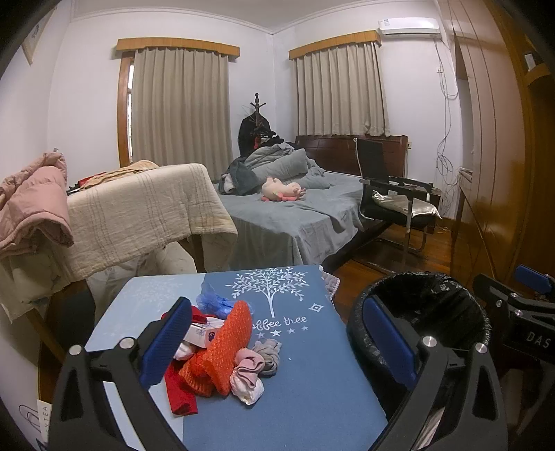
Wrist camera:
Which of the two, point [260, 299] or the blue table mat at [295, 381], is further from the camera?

That's point [260, 299].

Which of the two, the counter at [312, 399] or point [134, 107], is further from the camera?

That's point [134, 107].

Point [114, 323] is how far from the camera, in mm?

Approximately 369 mm.

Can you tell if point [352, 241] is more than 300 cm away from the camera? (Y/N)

N

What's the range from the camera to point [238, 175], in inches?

Estimated at 72.0 in.

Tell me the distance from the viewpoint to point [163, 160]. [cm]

Its depth is about 225.0 cm.

